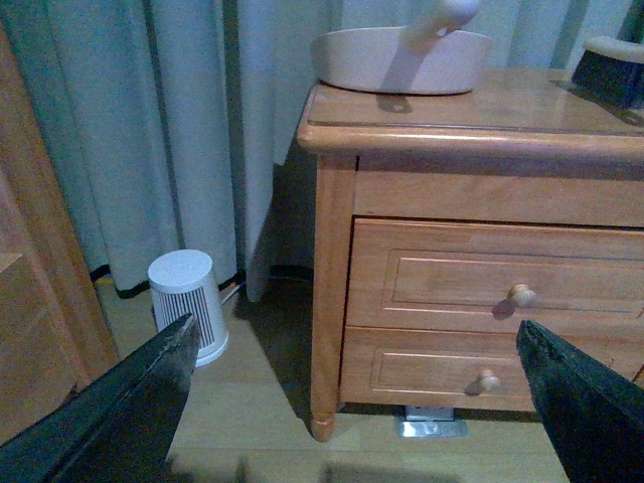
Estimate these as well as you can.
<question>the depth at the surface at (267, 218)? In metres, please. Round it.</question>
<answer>0.78</answer>
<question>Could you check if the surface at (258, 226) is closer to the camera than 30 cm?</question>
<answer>No</answer>
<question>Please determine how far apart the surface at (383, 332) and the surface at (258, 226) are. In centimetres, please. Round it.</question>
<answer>38</answer>
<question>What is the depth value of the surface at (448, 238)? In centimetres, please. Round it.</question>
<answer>41</answer>
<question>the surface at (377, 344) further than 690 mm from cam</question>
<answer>No</answer>
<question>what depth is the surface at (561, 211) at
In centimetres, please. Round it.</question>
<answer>38</answer>
